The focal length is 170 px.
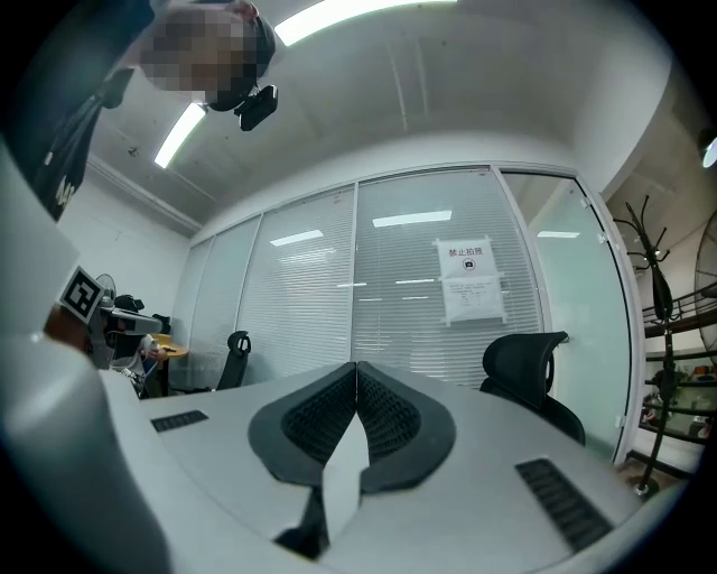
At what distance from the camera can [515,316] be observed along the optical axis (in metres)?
0.670

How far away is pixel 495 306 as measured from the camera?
28.38 inches

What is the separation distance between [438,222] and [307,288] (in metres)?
0.959

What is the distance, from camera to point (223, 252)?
5.761 ft

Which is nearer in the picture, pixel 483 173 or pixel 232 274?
pixel 483 173

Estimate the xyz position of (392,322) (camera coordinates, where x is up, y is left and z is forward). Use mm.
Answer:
(-222, -180, 884)

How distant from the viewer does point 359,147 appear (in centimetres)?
147.6

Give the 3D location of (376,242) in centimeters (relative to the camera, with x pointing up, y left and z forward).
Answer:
(24.5, -11.4, 106.5)

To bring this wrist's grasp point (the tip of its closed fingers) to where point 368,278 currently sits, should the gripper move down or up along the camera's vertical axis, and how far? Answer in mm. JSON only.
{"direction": "up", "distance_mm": 67}

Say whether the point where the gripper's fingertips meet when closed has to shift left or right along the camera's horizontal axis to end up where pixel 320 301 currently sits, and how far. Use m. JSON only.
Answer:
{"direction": "left", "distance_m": 0.237}

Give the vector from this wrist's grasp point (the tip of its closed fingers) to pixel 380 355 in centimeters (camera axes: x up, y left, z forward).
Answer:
(-34.3, -11.9, 74.1)

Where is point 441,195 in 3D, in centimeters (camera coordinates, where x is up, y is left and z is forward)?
(58.0, -56.3, 101.6)

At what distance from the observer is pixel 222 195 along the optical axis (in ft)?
8.232

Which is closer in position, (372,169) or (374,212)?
(374,212)

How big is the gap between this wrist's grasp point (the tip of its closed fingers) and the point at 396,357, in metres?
0.815

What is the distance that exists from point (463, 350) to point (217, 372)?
197.6cm

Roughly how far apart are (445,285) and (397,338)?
14.89 inches

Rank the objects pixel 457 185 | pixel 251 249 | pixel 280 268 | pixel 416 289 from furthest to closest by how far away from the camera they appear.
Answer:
pixel 251 249 → pixel 280 268 → pixel 457 185 → pixel 416 289

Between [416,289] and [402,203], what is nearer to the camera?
[416,289]

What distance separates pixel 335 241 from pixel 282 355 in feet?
2.859

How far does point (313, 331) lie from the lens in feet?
3.342

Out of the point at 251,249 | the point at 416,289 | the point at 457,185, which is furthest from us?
the point at 251,249

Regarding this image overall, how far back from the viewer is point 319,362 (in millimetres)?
938

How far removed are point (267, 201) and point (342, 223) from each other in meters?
1.174

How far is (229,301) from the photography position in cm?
141.6

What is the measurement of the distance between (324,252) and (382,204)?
54.2cm

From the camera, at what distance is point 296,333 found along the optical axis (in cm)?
105.4
